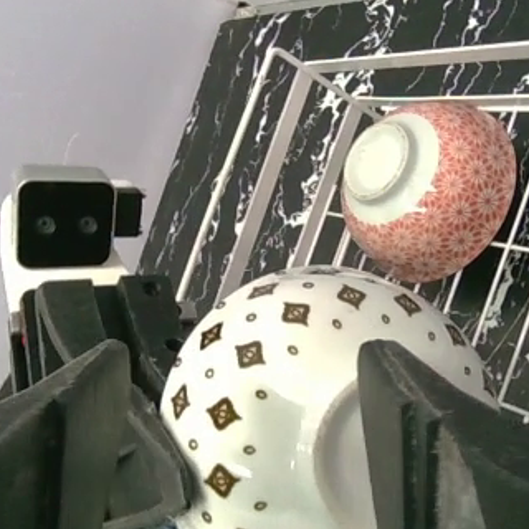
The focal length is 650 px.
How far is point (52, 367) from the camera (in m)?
0.243
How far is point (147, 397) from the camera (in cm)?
22.8
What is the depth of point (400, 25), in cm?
54.1
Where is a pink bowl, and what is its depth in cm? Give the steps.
Location: (437, 197)
Opposite edges: (428, 103), (428, 281)
Size in pixels = 281 - 103 = 178 px
Real size: about 10.4 cm
Distance from the camera = focal length * real size / size in pixels = 650 * 10.4 / 178 = 38.0 cm
